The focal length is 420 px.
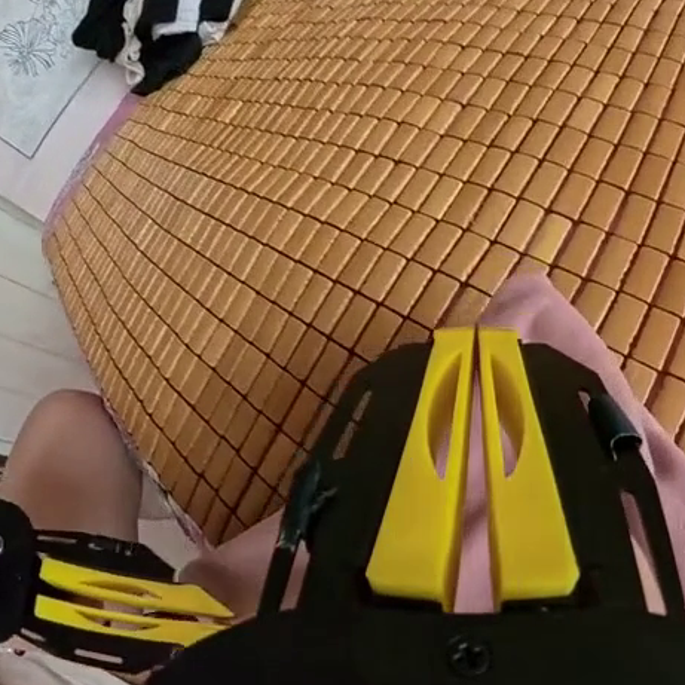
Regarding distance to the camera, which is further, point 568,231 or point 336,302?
point 336,302

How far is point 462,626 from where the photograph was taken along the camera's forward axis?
0.154ft

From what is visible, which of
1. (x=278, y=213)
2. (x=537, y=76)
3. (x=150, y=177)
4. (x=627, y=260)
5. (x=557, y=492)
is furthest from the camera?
(x=150, y=177)

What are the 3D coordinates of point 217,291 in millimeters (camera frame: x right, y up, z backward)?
(-127, 49, -422)

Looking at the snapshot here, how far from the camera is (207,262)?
447mm

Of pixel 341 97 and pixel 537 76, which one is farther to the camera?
pixel 341 97

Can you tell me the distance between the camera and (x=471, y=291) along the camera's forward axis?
0.911 feet

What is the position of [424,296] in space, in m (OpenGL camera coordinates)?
(0.058, 0.033, -0.296)

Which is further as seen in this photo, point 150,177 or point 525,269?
point 150,177

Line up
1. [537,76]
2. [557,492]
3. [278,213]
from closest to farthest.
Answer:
[557,492] → [537,76] → [278,213]

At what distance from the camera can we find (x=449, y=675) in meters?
0.04

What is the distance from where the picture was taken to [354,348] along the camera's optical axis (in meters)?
0.32

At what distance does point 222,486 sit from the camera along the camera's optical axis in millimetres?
347

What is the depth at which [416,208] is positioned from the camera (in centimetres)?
32.8

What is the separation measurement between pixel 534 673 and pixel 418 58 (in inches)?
19.68

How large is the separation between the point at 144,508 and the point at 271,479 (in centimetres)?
30.9

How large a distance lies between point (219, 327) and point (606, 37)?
1.555 ft

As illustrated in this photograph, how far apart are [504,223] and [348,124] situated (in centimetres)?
22.1

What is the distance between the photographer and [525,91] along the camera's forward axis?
31.2cm

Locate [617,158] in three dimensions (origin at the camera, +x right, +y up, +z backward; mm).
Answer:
(202, 145, -251)

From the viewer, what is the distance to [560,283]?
246mm

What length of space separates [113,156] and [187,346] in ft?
1.95

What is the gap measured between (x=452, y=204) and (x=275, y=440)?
231mm
